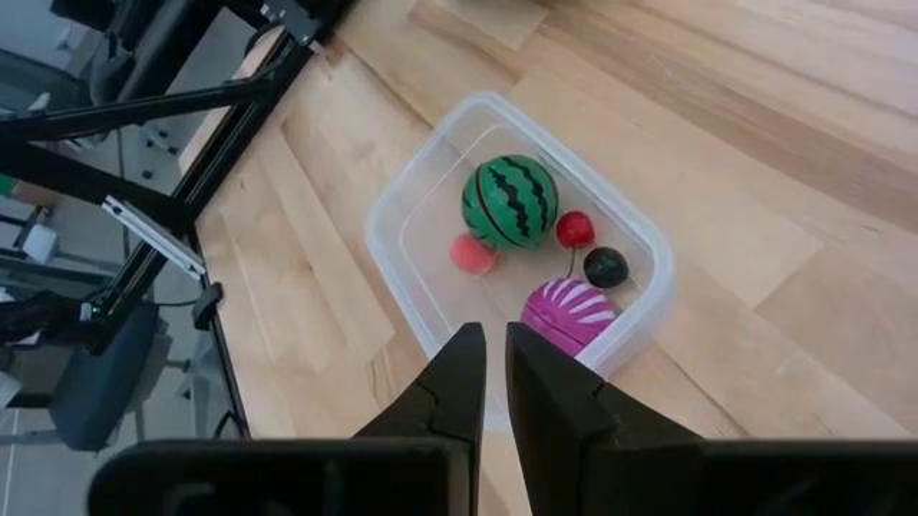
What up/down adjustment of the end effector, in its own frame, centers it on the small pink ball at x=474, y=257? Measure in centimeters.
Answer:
5.5 centimeters down
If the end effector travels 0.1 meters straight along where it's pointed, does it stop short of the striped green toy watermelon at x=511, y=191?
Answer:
Yes
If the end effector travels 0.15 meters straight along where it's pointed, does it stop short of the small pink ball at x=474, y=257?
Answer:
Yes
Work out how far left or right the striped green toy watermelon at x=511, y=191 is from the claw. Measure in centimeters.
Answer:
2.0 centimeters to the right
